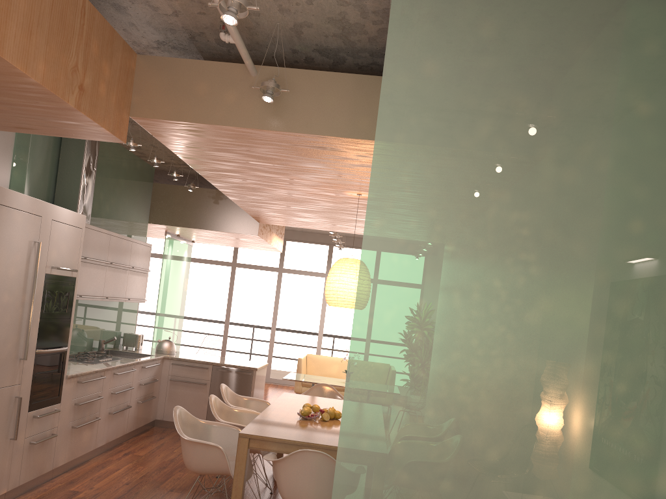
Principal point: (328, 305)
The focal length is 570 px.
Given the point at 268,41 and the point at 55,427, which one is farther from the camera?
the point at 55,427

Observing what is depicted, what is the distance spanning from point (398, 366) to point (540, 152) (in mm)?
1083

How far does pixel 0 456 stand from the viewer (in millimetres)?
4140

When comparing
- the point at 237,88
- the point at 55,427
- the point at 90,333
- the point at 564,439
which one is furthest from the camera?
the point at 90,333

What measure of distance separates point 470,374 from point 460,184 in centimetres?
81

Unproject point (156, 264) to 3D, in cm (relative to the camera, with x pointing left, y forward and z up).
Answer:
(376, 1251, 90)

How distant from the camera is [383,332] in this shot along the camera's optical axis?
2455mm

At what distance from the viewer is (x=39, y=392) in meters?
4.54

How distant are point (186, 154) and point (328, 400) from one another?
275 centimetres

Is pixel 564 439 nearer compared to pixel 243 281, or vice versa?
pixel 564 439

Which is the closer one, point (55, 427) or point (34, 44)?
point (34, 44)

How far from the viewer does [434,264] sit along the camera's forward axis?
2.44 metres

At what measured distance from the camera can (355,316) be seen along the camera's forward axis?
2.46 meters

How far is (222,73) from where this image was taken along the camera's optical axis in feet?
11.8

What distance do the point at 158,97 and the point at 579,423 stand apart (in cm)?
305

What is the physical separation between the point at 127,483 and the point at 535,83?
449cm

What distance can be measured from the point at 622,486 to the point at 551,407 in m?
0.43

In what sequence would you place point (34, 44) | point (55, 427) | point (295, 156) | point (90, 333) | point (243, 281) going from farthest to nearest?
1. point (243, 281)
2. point (90, 333)
3. point (55, 427)
4. point (295, 156)
5. point (34, 44)

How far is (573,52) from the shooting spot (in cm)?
241

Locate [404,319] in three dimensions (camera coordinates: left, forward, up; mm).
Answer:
(-324, 2449, -60)

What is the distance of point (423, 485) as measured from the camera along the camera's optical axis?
2432 mm

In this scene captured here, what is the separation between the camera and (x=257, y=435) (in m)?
3.95

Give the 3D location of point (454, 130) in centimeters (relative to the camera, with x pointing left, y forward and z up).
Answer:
(-53, 245, 74)
